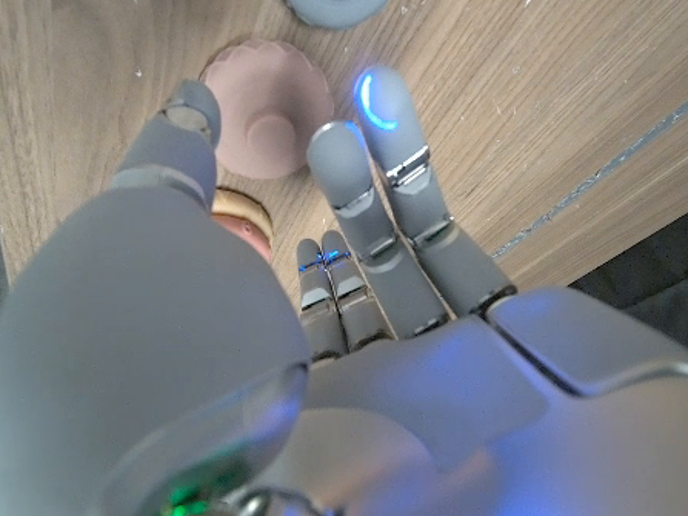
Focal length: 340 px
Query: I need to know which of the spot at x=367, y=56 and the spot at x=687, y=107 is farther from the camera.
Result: spot at x=687, y=107
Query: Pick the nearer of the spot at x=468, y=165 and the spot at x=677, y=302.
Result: spot at x=468, y=165
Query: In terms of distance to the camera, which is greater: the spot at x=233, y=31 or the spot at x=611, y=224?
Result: spot at x=611, y=224
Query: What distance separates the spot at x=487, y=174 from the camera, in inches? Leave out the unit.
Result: 11.8
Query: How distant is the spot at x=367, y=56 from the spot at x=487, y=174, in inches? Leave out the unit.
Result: 6.3
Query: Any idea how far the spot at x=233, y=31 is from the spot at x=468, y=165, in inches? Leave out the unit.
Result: 7.8
